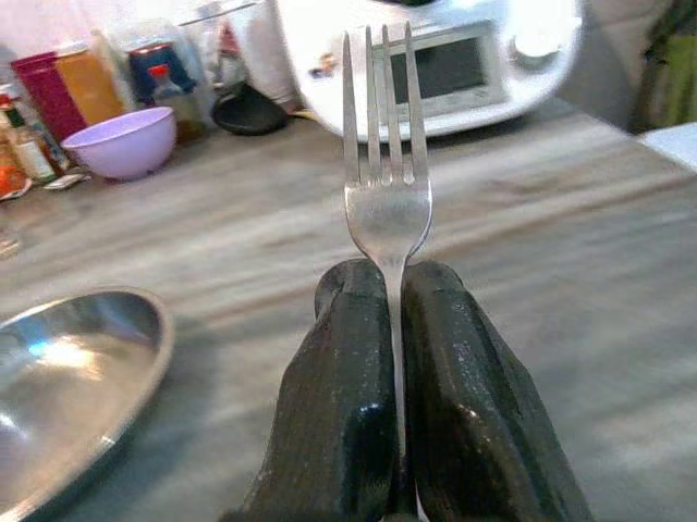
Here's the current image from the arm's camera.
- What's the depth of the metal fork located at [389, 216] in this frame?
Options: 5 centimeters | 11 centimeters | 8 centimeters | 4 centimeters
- 11 centimeters
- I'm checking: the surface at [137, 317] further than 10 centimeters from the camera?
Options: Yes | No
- Yes
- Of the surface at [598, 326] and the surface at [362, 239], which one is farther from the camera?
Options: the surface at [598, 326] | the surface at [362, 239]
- the surface at [598, 326]
